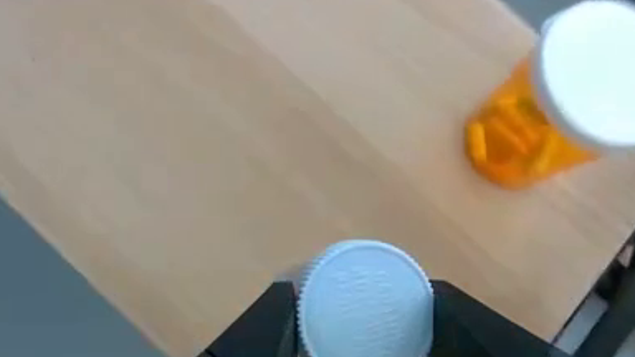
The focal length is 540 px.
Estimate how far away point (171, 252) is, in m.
0.19
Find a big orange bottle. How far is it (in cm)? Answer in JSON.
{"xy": [587, 99], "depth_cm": 14.8}
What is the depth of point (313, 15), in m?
0.21
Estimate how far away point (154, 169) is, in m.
0.20
